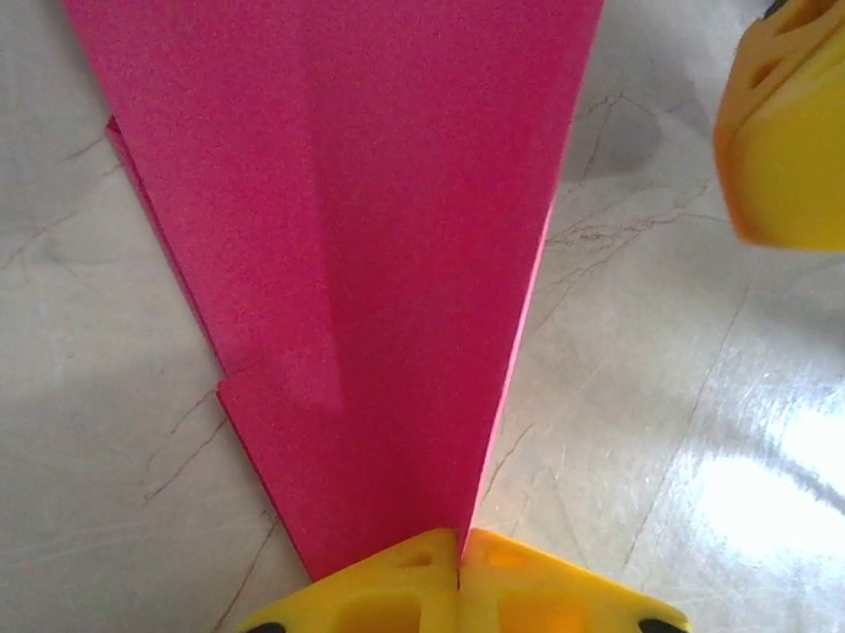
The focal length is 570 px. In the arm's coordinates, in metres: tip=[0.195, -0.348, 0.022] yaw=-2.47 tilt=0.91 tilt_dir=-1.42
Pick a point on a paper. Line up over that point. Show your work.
Paper: at (375, 260)
Spot straight below the gripper: (439, 560)
Offset right in the image: about -0.018 m
Offset up in the image: about 0.048 m
Image right, in the arm's axes = (cos(yaw), sin(yaw)) = (cos(-2.47), sin(-2.47)) = (-0.783, -0.622)
Image up, in the arm's axes = (-sin(yaw), cos(yaw)) = (0.622, -0.783)
Move = offset right * image right + offset up * image up = -0.018 * (-0.783, -0.622) + 0.048 * (0.622, -0.783) = (0.044, -0.026) m
Target = tip + move = (0.195, -0.348) + (0.044, -0.026) = (0.239, -0.374) m
Length of the move = sqrt(0.044^2 + (-0.026)^2) = 0.051 m
Lined up to begin with (within 0.02 m)? 0.051 >= 0.02, so no
